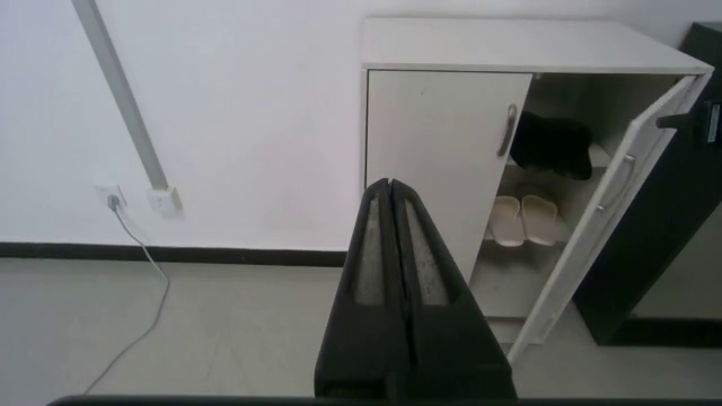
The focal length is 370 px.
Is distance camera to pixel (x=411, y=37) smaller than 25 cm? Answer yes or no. No.
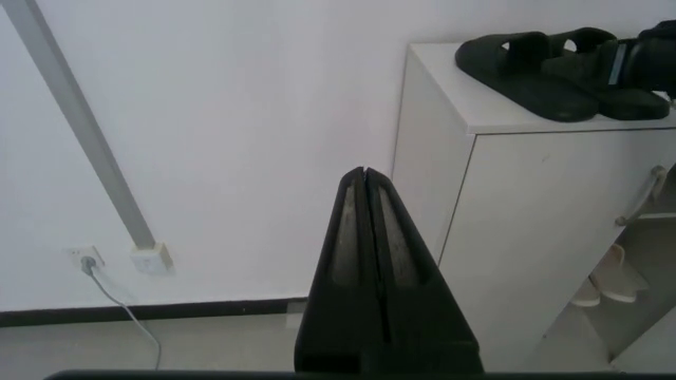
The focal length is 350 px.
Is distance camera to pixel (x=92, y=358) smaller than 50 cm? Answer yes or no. No.
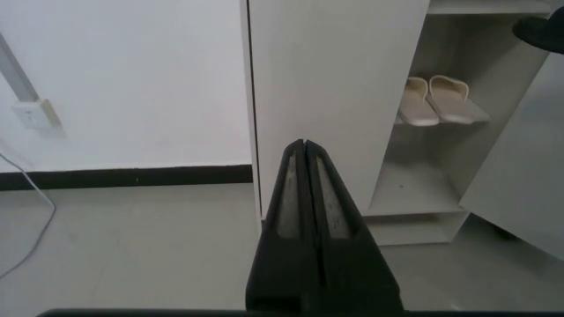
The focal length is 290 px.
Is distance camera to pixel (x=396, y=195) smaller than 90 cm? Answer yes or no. Yes.
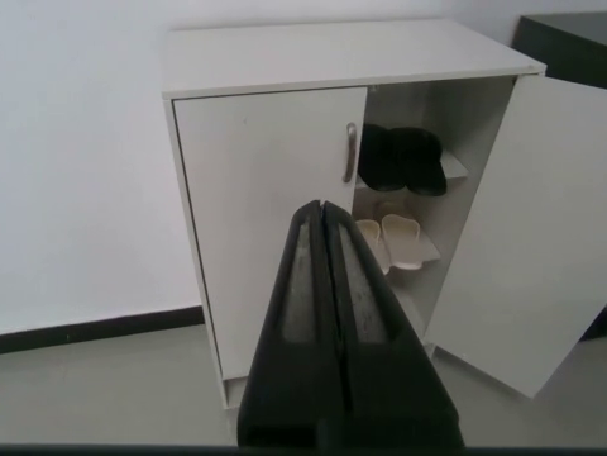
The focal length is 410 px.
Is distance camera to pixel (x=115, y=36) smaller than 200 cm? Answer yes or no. Yes.
